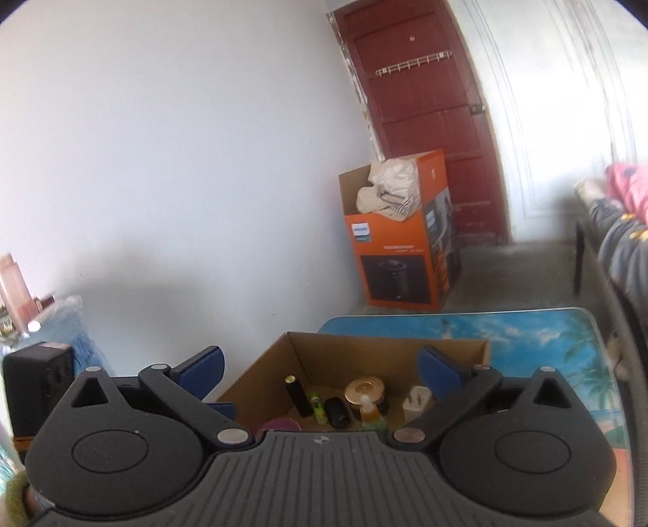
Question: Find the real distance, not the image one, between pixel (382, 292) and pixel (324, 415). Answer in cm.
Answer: About 117.6 centimeters.

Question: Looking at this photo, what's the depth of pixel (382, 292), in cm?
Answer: It's 153.5 centimeters away.

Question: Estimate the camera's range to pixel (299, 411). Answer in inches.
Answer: About 16.6 inches from the camera.

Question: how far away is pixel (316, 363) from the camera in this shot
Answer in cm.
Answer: 46.3 centimeters, roughly.

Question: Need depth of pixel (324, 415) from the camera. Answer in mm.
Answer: 406 millimeters from the camera.

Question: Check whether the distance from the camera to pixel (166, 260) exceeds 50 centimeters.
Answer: yep

